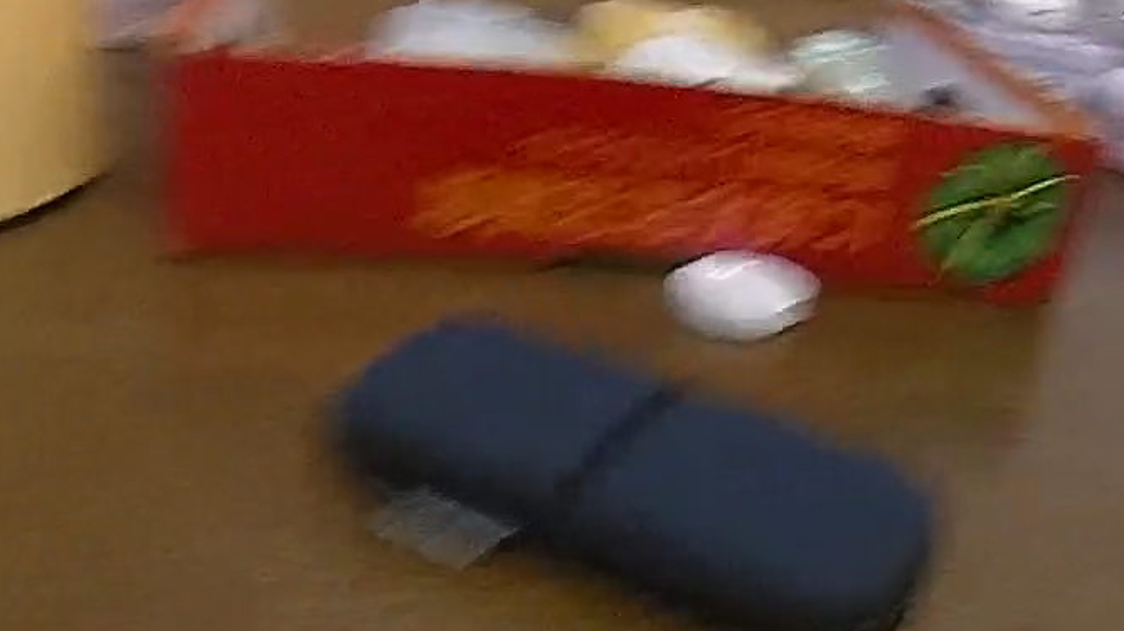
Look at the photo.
Distance of the dark blue case at column 793, row 540 relative to the orange-rimmed cardboard box at column 298, row 137, in mm? Tell me briefly. Straight line: 212 millimetres.
Which is farther out, the dark blue case at column 793, row 540 or the orange-rimmed cardboard box at column 298, row 137? Tell me briefly. The orange-rimmed cardboard box is the more distant one.
What size is the dark blue case at column 793, row 540 along its longest edge, in mm? Tell me briefly. It comes to about 137 millimetres.
